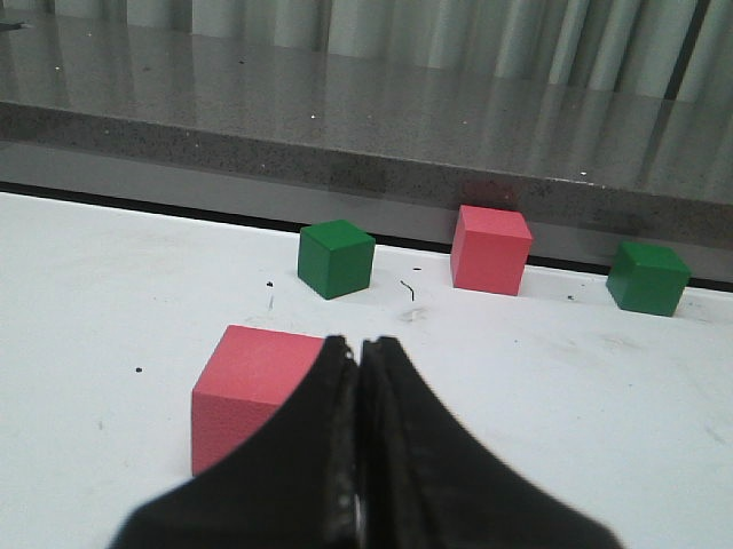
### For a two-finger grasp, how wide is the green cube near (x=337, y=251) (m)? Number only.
0.064

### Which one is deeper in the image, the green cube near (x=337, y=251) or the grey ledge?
grey ledge

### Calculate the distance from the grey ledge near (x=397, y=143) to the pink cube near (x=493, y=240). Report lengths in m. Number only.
0.162

